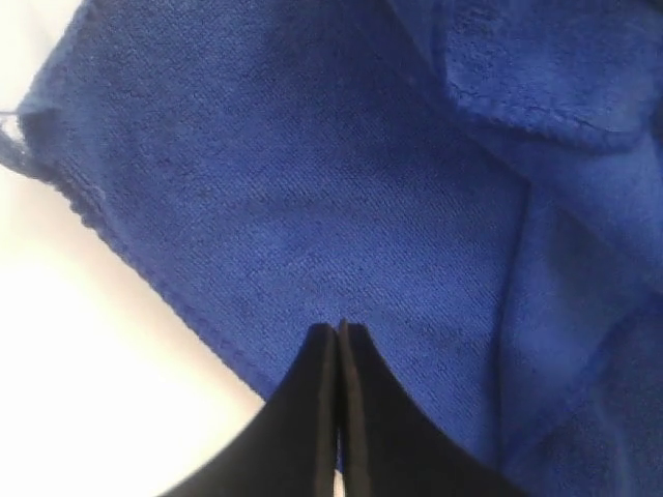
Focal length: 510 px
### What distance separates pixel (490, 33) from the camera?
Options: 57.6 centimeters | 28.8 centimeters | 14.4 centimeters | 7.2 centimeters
14.4 centimeters

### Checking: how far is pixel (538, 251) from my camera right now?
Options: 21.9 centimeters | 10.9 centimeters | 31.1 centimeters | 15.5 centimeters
15.5 centimeters

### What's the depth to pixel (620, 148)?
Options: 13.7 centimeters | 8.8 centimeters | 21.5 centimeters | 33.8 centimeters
13.7 centimeters

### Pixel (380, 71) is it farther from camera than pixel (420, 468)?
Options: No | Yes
Yes

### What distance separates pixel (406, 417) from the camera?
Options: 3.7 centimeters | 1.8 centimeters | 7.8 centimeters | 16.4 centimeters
7.8 centimeters

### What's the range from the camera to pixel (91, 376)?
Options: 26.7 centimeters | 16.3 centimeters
16.3 centimeters

